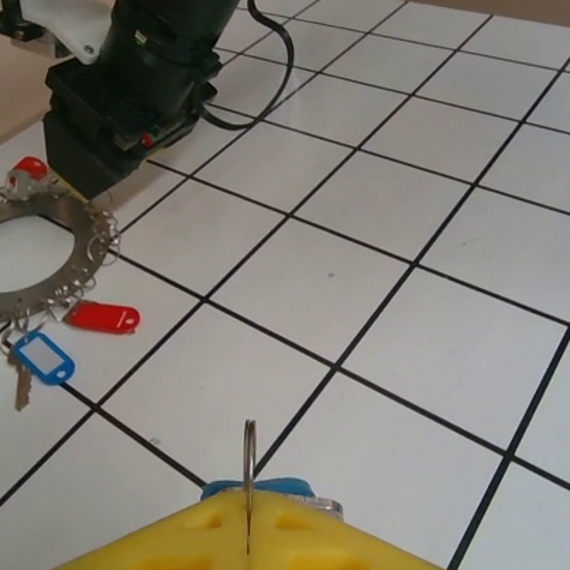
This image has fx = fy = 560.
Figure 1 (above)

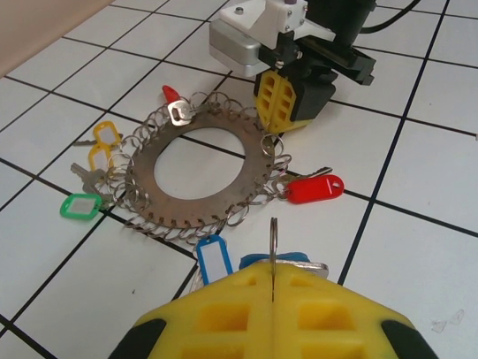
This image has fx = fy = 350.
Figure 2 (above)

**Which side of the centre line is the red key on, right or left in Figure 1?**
left

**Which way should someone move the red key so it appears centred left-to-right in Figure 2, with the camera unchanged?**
left

